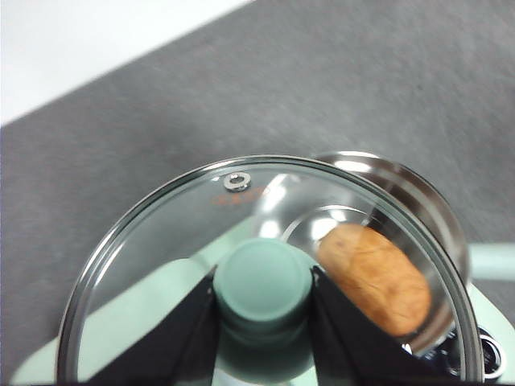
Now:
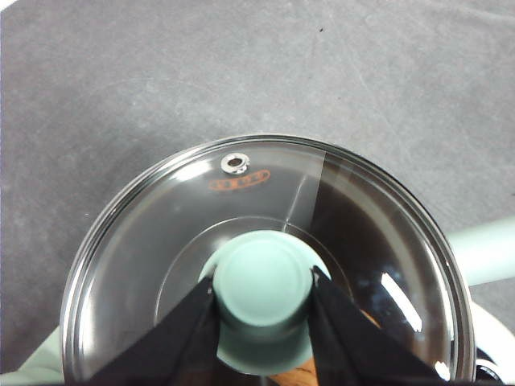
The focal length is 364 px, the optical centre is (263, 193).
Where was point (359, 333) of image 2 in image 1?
on the gripper
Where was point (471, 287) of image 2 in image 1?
[497, 305]
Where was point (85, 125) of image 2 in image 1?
[232, 122]
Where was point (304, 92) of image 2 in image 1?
[395, 131]
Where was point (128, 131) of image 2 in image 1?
[260, 133]
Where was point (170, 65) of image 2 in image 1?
[298, 92]
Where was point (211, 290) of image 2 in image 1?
on the gripper
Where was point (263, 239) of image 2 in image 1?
moved
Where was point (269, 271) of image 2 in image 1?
moved
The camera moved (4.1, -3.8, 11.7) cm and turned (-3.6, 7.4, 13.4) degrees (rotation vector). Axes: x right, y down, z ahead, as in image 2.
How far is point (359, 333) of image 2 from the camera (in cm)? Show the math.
Match in image 1: it moves with the camera, so can't triangulate
Depth: about 8.1 cm
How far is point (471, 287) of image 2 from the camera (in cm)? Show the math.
Match in image 1: (497, 305)
Lens distortion: small
With the camera's turn undone = (497, 305) rotated by (3.6, -7.4, -13.4) degrees = (448, 227)
Disparity in y = 227 - 287 = -60 px
Pixels from centre = 227 - 193 = 34 px
Depth = (focal length * move down - pixels from centre * move ahead) / disparity = (364 * (-3.8) - 34 * 11.7) / (-60) = (-1383.2 - 397.8) / (-60) = -1781 / (-60) = 29.7 cm
